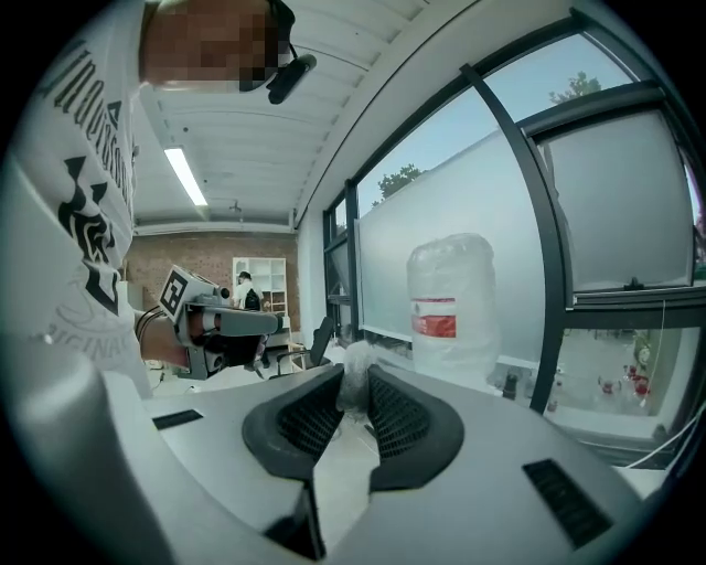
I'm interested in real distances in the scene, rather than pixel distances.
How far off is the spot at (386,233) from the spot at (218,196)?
288.8 centimetres
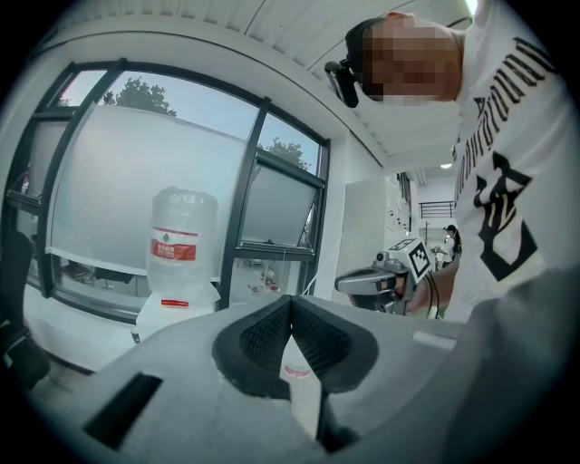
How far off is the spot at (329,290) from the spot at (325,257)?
33.6 centimetres
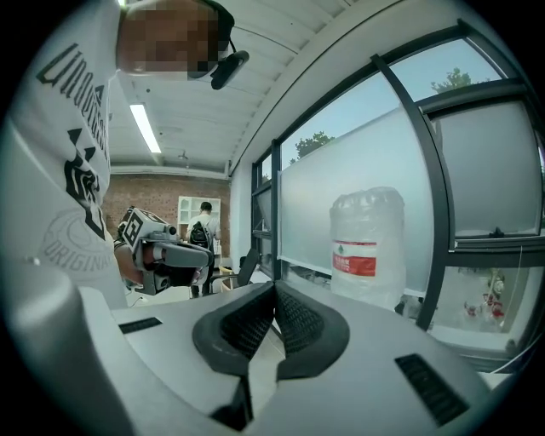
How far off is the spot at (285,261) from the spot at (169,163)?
359.1 centimetres
